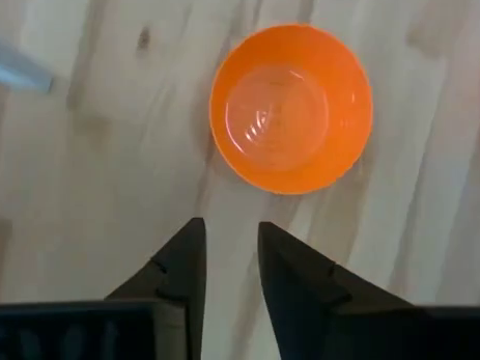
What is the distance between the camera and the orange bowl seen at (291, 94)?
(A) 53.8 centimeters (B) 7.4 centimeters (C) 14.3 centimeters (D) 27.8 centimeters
(D) 27.8 centimeters
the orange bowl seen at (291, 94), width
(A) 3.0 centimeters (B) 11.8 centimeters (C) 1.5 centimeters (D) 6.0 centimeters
(B) 11.8 centimeters
